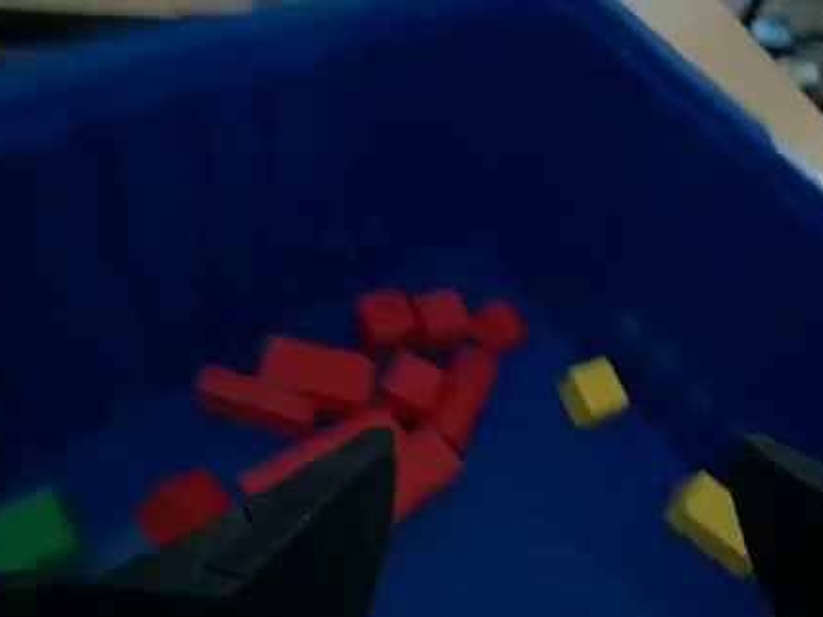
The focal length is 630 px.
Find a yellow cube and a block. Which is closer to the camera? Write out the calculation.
Yellow cube: at (595, 394), depth ≈ 40.2 cm
Block: at (22, 535), depth ≈ 27.3 cm
Depths: 27.3 < 40.2
Closer to the camera: block
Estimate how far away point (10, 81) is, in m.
0.19
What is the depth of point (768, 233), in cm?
30.6
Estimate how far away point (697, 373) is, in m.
0.38
